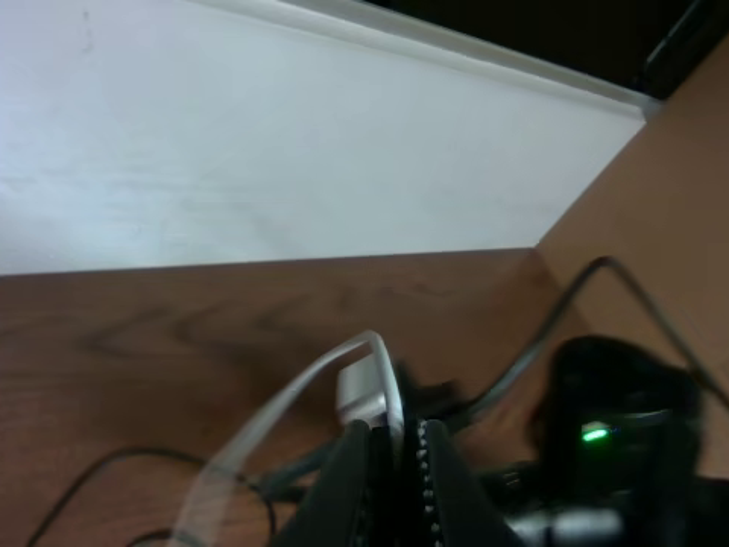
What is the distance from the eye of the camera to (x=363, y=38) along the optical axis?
517mm

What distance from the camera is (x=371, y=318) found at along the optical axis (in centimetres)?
76.9

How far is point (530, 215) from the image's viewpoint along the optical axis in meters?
0.99

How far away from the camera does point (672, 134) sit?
0.86m

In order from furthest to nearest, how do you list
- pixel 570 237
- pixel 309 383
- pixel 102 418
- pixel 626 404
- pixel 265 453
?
1. pixel 570 237
2. pixel 309 383
3. pixel 265 453
4. pixel 102 418
5. pixel 626 404

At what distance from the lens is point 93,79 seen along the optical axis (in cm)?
44.1

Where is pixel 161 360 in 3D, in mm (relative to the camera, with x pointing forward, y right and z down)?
(586, -234, 101)

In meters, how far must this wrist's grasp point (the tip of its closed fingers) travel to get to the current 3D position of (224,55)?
0.47

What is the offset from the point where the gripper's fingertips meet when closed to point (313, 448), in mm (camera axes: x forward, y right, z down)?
(495, -65, 175)

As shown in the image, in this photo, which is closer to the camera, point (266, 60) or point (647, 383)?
point (647, 383)

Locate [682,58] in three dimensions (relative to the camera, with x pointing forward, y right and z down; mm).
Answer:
(819, 556, -376)

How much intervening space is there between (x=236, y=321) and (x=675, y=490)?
552 mm

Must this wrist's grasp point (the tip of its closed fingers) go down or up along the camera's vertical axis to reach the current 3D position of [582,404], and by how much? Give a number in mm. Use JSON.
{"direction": "down", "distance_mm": 21}

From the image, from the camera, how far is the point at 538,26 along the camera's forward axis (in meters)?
0.68

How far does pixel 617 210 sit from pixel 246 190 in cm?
73.1

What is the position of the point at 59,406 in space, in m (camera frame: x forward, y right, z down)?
(0.513, -0.305, 0.134)

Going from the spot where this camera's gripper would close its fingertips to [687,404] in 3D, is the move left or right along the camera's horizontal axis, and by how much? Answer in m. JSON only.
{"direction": "right", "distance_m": 0.128}

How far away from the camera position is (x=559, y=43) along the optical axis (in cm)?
71.8

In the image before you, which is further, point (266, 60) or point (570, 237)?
point (570, 237)

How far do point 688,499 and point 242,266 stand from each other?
0.62 meters

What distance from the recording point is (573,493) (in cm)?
21.8

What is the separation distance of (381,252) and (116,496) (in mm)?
535

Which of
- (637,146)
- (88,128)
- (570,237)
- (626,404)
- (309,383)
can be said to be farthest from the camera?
(570,237)

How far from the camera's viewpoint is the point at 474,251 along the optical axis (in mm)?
1007

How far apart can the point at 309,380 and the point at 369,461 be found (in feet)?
1.92

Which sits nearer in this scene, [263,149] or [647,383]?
[647,383]

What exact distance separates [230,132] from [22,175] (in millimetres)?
198
